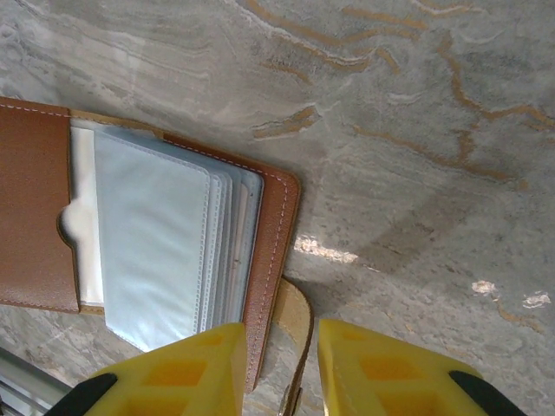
the flat orange-brown leather card holder at (35, 173) alignment move from the gripper's centerline (inches): 4 to the left, then 1 up
